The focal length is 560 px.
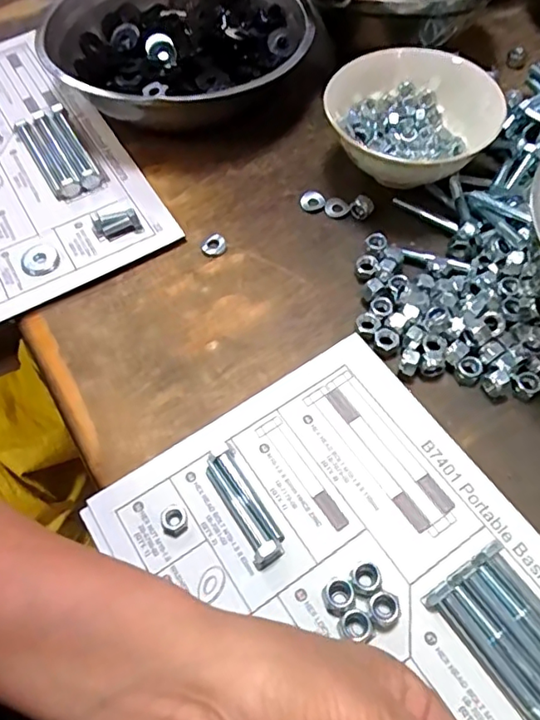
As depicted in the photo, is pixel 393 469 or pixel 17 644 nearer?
pixel 17 644

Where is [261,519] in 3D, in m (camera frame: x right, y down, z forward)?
(-0.006, 0.101, 0.357)

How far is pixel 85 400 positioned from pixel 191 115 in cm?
28.4

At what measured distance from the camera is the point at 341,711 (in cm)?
17.9

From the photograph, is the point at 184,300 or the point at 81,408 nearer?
the point at 81,408

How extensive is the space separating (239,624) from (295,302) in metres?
0.297

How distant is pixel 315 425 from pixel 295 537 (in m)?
0.078

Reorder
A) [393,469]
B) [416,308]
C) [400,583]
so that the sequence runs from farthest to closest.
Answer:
[416,308]
[393,469]
[400,583]

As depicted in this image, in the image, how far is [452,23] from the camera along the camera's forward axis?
564 millimetres

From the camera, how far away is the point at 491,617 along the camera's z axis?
0.319m

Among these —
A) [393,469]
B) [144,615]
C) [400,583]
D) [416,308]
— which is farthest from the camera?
[416,308]

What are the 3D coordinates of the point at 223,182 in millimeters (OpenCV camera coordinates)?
(-44, -168, 533)

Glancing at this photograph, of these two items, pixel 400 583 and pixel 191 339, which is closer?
pixel 400 583

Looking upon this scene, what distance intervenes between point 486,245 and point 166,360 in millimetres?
271

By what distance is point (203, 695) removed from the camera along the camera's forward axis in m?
0.187

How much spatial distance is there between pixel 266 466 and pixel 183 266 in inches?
7.72

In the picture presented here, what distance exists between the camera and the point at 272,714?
0.177 metres

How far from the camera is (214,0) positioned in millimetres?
656

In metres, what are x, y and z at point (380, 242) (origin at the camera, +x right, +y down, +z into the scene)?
(0.092, -0.098, 0.471)

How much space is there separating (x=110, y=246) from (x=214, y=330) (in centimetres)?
12.6

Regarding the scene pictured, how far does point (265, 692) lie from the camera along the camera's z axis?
18.0cm

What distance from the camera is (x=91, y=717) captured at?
7.77 inches

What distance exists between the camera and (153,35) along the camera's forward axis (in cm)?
62.1
